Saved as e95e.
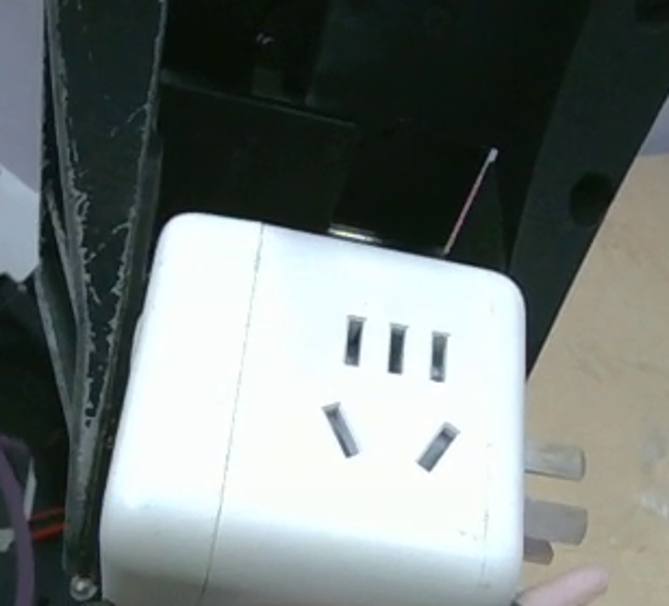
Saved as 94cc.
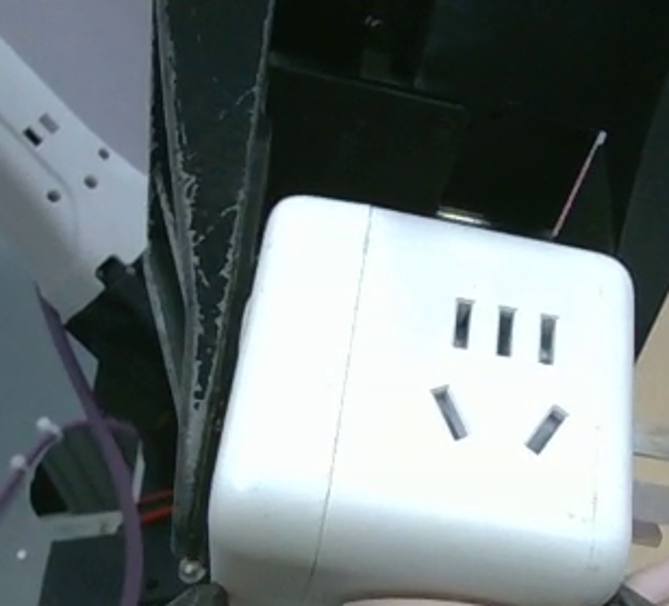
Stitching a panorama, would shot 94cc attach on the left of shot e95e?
yes
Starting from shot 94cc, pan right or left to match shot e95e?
right
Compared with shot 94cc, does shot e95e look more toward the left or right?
right
